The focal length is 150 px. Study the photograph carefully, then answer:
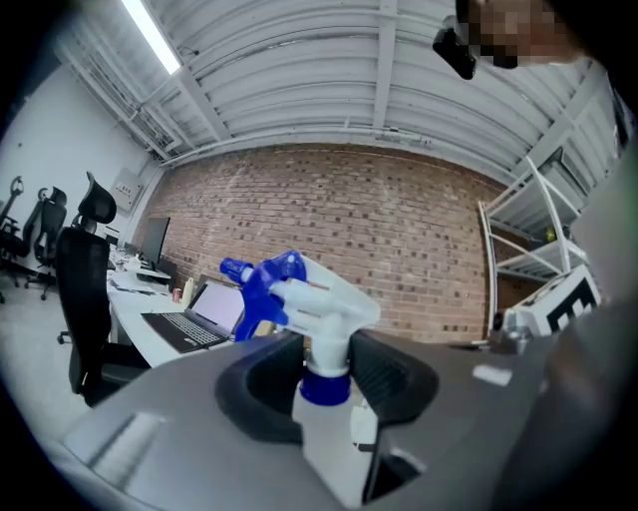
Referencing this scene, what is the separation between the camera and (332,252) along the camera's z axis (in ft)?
3.198

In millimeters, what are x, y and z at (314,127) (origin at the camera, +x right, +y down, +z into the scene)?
(-69, -1494, 1437)

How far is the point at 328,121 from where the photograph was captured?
1343mm

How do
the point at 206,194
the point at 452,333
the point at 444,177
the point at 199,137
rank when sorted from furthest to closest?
the point at 199,137 > the point at 206,194 > the point at 444,177 > the point at 452,333

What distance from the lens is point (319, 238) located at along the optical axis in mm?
1012

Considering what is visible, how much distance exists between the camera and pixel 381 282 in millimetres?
884

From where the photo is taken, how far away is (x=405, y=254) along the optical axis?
0.914 meters

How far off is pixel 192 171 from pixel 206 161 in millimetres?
247

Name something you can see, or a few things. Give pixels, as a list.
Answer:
- spray bottle [321, 300]

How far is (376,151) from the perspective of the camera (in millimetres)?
1199

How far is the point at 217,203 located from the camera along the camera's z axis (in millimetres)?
1240

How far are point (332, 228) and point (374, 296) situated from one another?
0.527m

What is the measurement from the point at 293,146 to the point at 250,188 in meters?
0.631

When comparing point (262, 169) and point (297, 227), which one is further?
point (262, 169)

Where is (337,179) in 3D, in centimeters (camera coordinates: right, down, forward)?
(13.8, -62.1, 114.0)

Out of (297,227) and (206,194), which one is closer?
(297,227)

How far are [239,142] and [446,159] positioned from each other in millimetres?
2256

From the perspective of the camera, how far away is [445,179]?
3.420 feet
